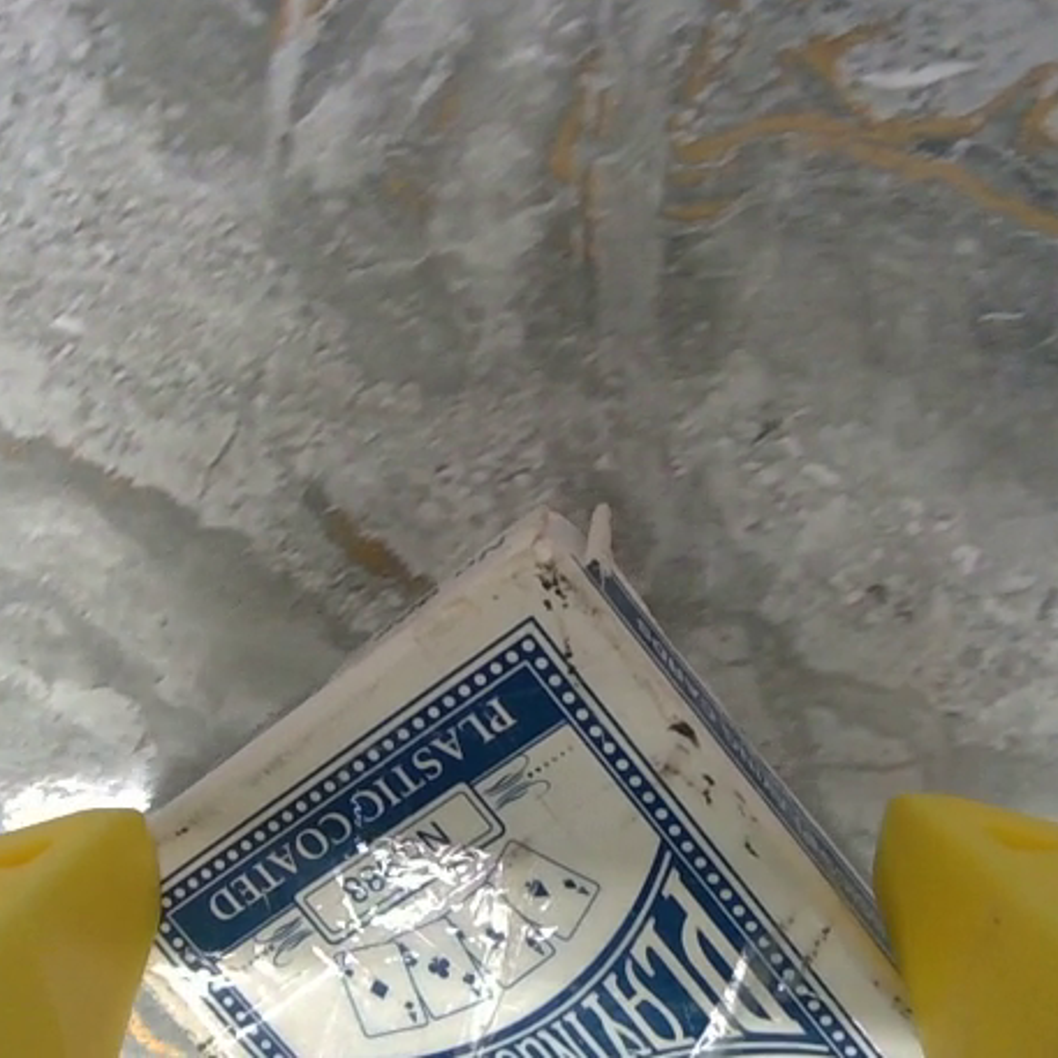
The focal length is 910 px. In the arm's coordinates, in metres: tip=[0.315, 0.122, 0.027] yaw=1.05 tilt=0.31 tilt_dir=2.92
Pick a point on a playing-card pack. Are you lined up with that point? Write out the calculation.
Playing-card pack: pixel (510, 843)
Where the gripper would land: (515, 845)
Gap right in the image ≈ 0.000 m
Gap up in the image ≈ 0.002 m
Image right, in the arm's axes = (cos(yaw), sin(yaw)) = (cos(1.05), sin(1.05)) = (0.498, 0.867)
Image up, in the arm's axes = (-sin(yaw), cos(yaw)) = (-0.867, 0.498)
Move = gap right · image right + gap up · image up = 0.000 · (0.498, 0.867) + 0.002 · (-0.867, 0.498) = (-0.002, 0.001) m
Target = tip + move = (0.315, 0.122) + (-0.002, 0.001) = (0.313, 0.123) m
Length of the move = √((-0.002)² + 0.001²) = 0.002 m
Lined up (within 0.02 m)? 0.002 < 0.02, so yes
